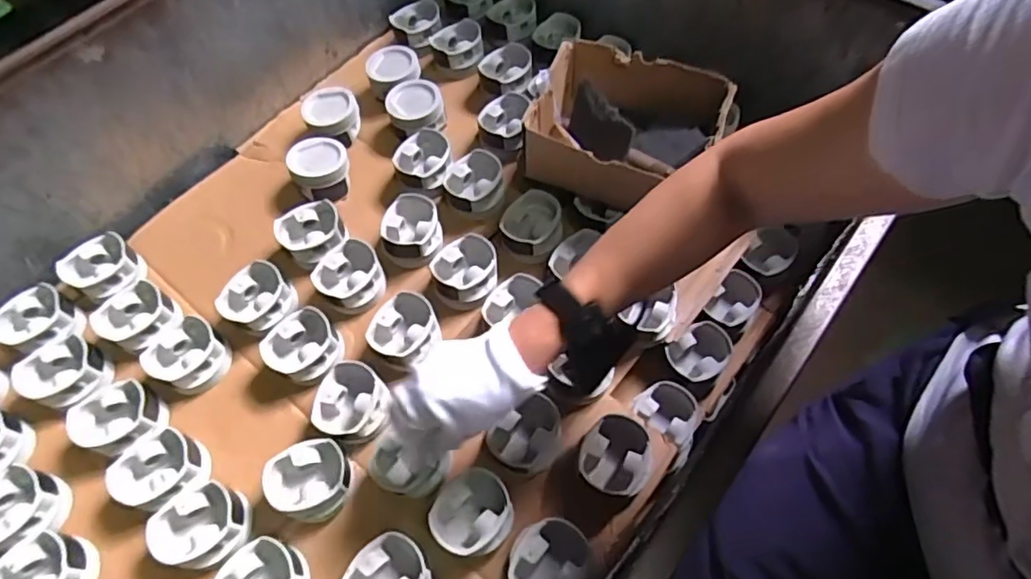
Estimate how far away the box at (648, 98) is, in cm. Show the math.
Endpoints: (542, 94), (715, 143)
Real span ≈ 21.0 cm
Span in pixels = √((715 − 542)² + (143 − 94)²) = 180 px
Focal length ≈ 600 px
Distance = focal length × real span / span in pixels = 600 × 21.0 / 180 = 70.0 cm
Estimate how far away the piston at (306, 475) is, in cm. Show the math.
Endpoints: (261, 480), (351, 480)
Real span ≈ 9.1 cm
Span in pixels = 351 − 261 = 90 px
Distance = focal length × real span / span in pixels = 600 × 9.1 / 90 = 60.7 cm
